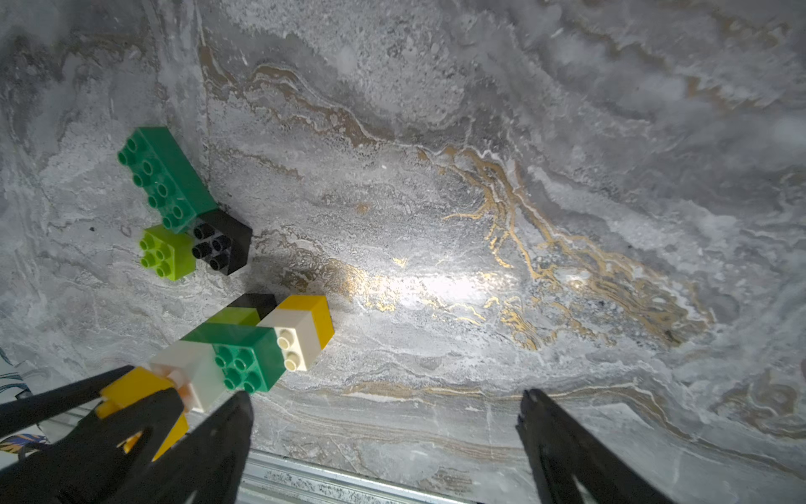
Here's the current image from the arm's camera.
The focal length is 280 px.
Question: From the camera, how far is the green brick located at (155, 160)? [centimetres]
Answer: 19.2 centimetres

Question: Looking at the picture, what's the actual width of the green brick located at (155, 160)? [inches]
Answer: 1.4 inches

